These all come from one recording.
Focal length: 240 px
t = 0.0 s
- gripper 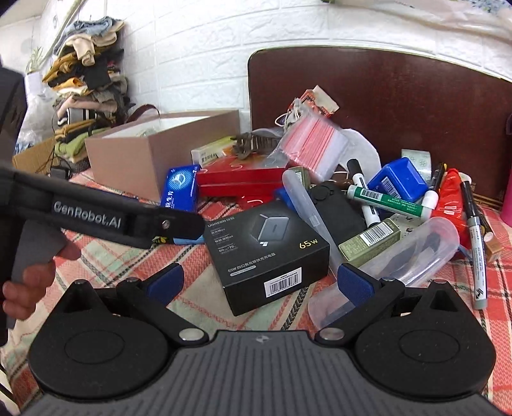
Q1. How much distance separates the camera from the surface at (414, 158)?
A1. ~289 mm

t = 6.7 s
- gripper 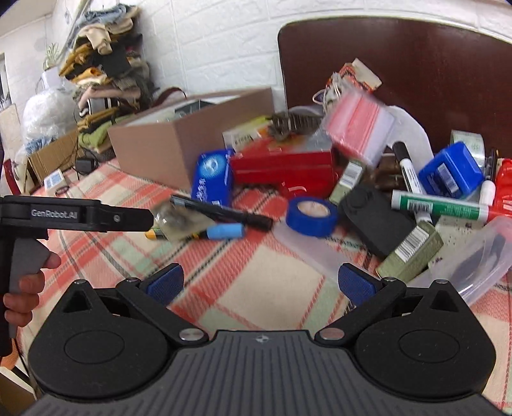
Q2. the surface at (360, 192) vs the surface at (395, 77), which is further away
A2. the surface at (395, 77)

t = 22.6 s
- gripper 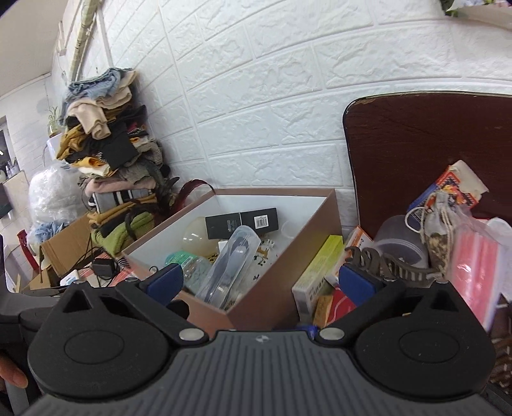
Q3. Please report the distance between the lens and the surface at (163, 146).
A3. ~599 mm

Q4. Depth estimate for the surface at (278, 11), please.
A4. ~260 mm

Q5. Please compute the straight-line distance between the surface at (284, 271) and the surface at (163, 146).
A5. ~506 mm

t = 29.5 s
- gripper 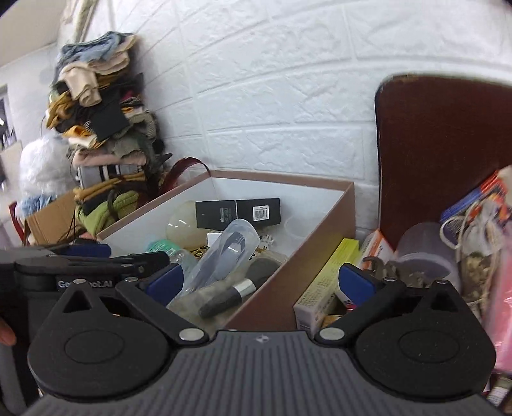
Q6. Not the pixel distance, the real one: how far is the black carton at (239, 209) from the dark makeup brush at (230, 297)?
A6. ~129 mm

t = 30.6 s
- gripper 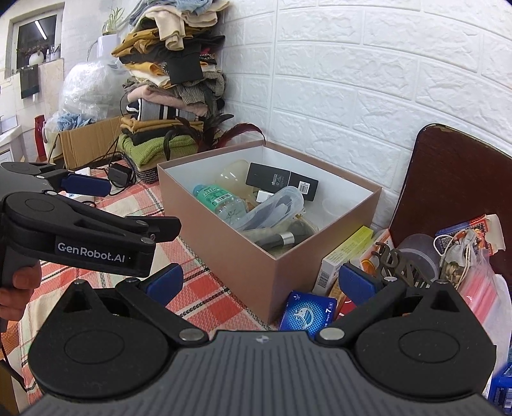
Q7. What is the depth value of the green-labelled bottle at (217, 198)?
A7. ~376 mm

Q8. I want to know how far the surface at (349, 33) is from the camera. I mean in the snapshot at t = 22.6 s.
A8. ~231 mm

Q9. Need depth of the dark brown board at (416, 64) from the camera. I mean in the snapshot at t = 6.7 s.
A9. ~264 mm

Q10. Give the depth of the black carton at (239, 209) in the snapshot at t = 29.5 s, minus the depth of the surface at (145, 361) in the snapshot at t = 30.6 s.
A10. 285 mm

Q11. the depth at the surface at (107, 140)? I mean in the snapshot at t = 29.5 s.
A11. ~442 mm

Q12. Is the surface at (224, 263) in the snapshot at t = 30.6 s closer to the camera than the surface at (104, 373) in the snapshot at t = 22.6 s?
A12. no

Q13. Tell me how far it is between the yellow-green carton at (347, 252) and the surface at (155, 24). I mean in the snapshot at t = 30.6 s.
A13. ~625 mm

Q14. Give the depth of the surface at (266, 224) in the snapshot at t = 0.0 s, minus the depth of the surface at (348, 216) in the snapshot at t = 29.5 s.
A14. -45 mm

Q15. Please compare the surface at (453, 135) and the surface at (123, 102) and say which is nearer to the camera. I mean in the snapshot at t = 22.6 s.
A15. the surface at (453, 135)

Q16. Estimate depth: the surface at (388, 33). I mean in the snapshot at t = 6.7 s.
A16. ~261 mm

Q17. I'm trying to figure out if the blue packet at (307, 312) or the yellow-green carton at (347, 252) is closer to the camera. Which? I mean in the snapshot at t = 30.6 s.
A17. the blue packet

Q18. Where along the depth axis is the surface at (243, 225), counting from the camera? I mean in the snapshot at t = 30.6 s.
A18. ~332 mm

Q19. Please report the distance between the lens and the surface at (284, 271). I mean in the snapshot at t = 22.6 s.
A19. ~265 mm

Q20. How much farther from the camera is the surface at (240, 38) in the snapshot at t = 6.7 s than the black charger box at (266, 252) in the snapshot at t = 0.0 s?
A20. 223 mm

